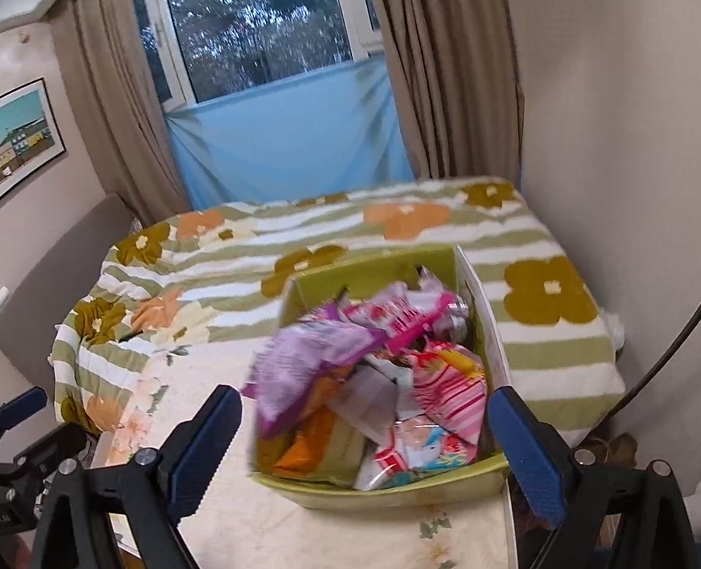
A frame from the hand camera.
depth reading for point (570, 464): 60 millimeters.
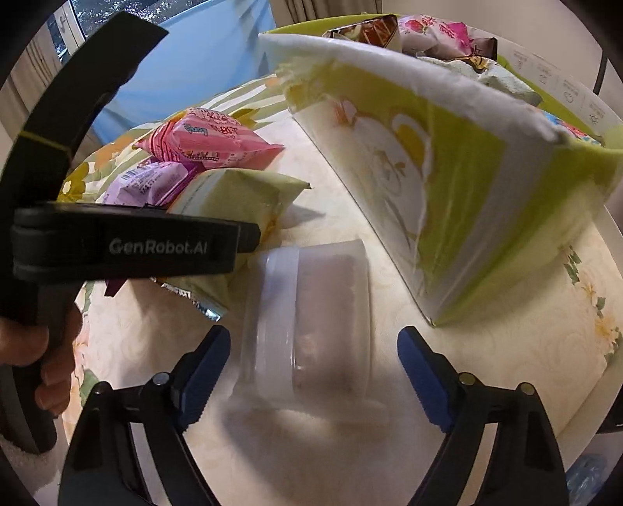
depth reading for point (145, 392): 59 millimeters.
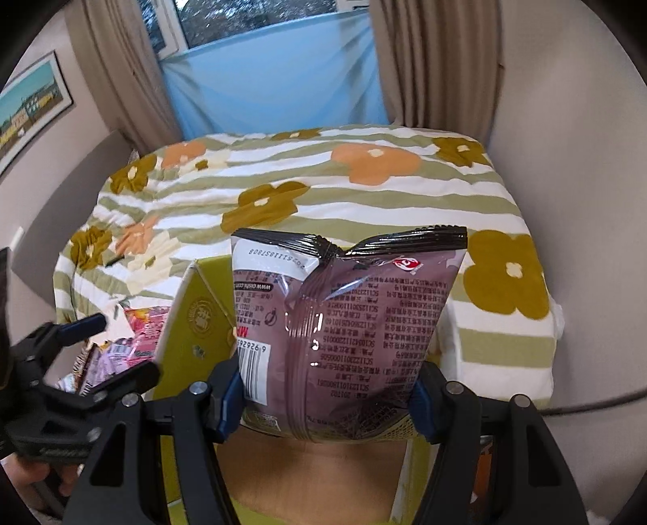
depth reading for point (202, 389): 73 millimeters.
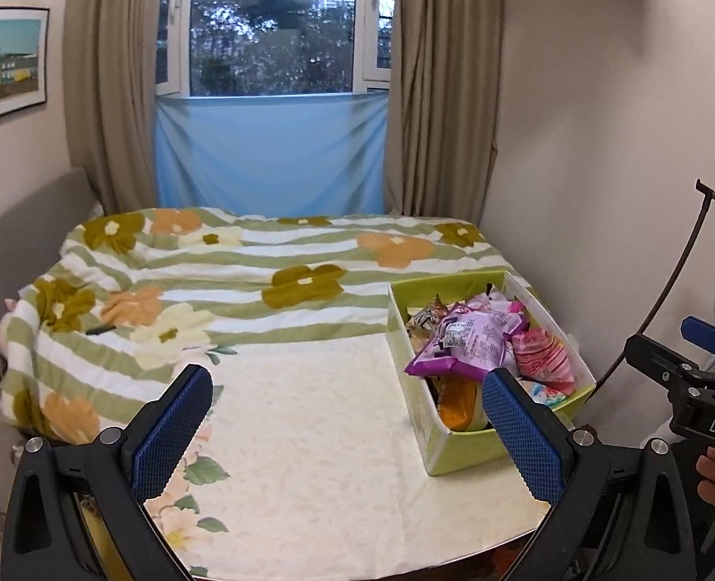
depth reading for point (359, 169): 1643 millimeters.
